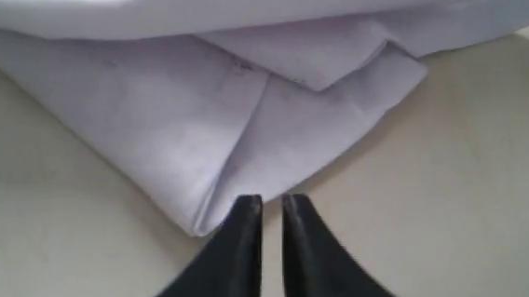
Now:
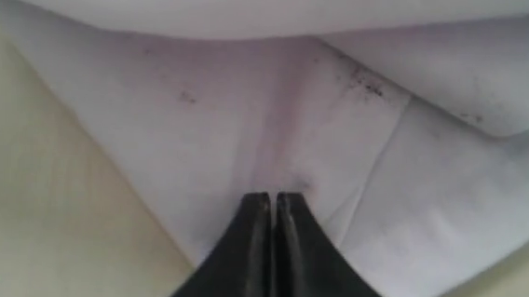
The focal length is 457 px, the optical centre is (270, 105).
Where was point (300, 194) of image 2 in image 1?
moved
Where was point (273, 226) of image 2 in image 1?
on the gripper
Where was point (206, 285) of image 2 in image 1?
on the gripper
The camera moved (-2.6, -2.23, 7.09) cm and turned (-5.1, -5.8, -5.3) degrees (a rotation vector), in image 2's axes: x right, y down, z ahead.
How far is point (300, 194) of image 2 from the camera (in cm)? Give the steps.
Same point in image 1: it moved, so can't triangulate
Estimated depth ≈ 11.5 cm
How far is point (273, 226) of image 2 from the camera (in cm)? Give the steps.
Same point in image 1: it moves with the camera, so can't triangulate
Estimated depth ≈ 10.5 cm
